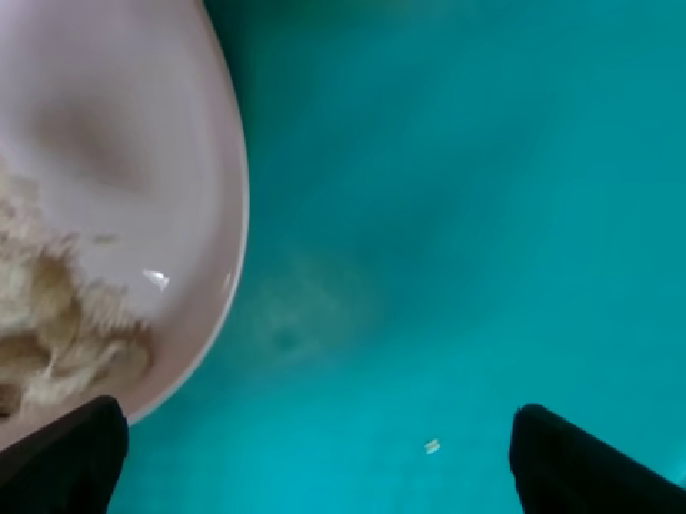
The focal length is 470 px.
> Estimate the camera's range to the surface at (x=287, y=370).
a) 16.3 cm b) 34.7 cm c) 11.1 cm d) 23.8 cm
a
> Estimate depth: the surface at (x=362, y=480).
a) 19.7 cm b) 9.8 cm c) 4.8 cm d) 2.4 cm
a
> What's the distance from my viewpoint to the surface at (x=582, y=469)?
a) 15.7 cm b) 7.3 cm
b
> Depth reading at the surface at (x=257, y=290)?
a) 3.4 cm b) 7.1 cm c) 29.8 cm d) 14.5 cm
d
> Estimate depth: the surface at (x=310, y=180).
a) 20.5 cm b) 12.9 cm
b
